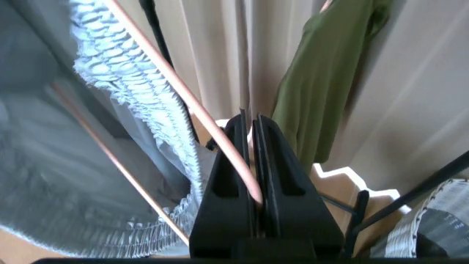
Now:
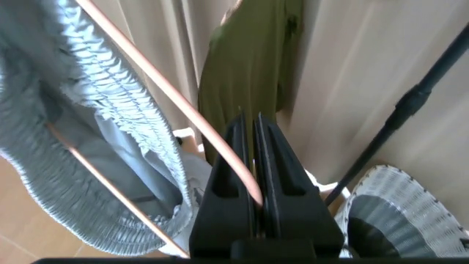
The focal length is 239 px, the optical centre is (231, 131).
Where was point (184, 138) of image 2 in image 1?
hidden
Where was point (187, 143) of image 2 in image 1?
hidden
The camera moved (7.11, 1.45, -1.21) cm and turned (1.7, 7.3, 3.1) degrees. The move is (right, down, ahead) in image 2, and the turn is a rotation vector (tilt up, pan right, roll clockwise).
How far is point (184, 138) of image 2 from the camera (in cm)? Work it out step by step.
In image 1: hidden, so can't triangulate
Depth by eye ≈ 127.8 cm
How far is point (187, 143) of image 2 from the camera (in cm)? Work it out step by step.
In image 1: hidden, so can't triangulate
Depth by eye ≈ 126.3 cm
